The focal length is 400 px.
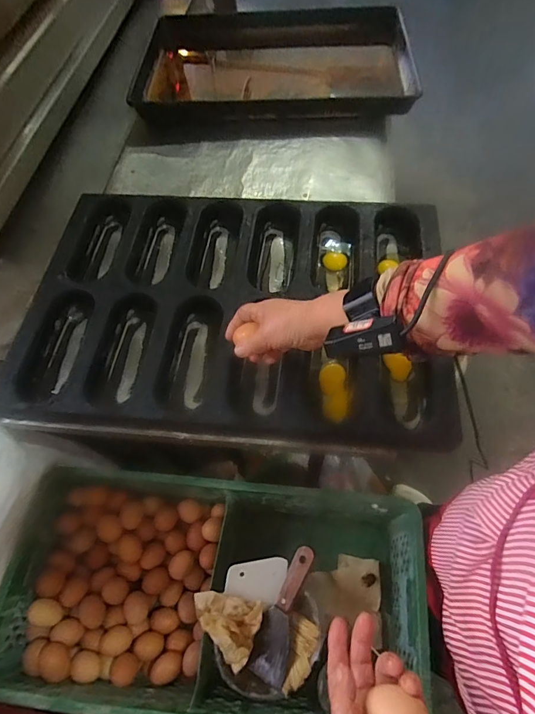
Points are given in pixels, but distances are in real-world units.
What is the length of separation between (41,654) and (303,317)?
669 mm

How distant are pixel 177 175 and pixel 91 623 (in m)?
0.819

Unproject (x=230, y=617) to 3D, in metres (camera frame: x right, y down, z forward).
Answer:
(-0.056, 0.404, 0.606)

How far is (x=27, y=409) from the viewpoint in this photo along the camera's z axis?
52.2 centimetres

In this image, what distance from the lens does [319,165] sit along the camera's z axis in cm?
78.1

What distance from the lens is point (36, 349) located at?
0.585m

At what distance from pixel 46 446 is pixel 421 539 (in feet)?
2.245

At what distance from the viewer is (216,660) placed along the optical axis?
59.9 centimetres

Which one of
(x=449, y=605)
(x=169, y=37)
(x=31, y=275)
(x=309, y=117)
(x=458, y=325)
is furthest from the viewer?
(x=169, y=37)

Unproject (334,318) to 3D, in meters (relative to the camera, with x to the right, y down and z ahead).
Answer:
(0.070, -0.039, 0.409)

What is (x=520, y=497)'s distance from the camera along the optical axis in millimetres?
327

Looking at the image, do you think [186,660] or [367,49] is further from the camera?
[367,49]

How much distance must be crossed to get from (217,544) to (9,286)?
1.937 feet

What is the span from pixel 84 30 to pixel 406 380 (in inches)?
48.34

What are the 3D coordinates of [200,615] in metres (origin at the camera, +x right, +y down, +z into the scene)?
(-0.102, 0.401, 0.608)

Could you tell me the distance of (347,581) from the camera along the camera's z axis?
2.334 feet

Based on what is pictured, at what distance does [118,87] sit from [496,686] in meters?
1.364

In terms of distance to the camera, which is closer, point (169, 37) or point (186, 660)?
point (186, 660)

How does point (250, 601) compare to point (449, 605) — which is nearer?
point (449, 605)

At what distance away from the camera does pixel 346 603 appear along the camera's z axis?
68.7 cm

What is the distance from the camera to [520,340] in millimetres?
314

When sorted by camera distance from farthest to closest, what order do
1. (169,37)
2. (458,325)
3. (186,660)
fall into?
(169,37), (186,660), (458,325)

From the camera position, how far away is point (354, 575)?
71.9 centimetres
